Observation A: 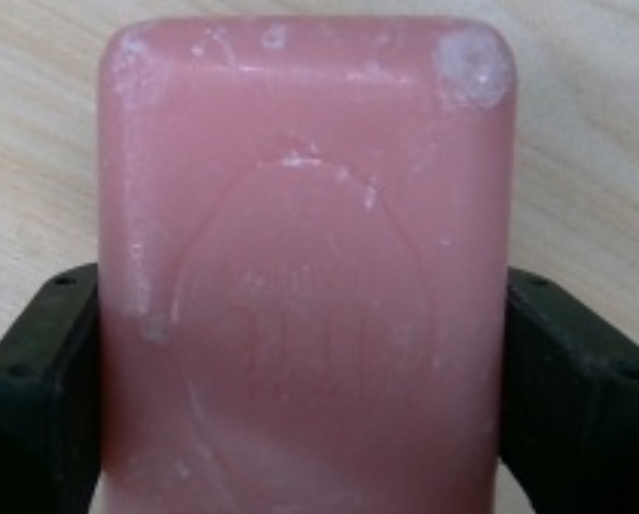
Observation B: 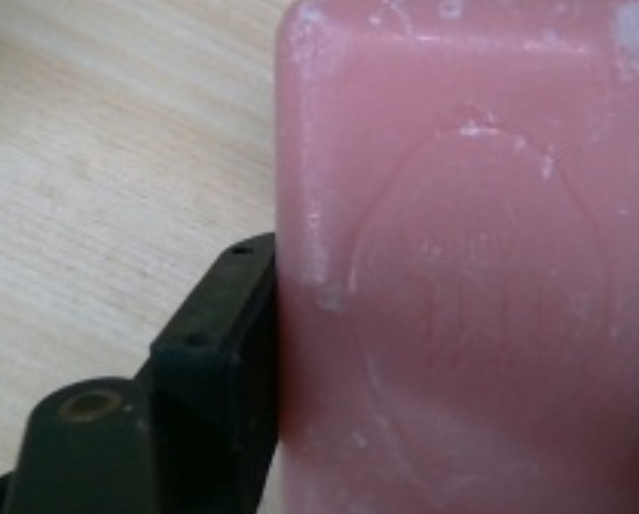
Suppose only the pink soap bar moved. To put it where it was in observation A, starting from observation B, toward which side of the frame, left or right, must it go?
left
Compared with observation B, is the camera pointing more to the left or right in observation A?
right
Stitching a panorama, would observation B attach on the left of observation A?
yes
